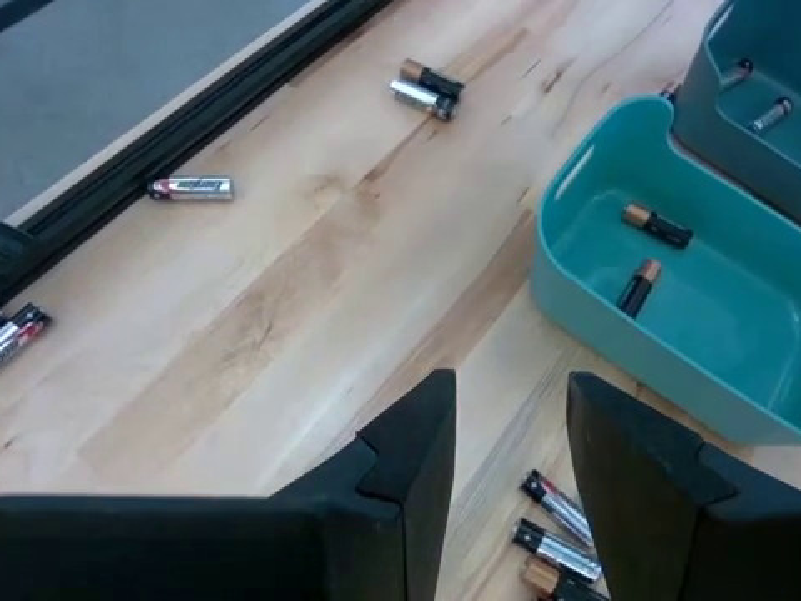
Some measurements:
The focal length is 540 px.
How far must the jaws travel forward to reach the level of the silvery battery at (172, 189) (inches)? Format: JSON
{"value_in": 9.5}

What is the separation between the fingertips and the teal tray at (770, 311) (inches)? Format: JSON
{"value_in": 12.7}

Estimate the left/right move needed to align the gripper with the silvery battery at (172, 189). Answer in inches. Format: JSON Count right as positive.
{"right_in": -7.6}

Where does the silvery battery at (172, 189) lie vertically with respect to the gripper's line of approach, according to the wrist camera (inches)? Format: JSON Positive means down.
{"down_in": -0.4}

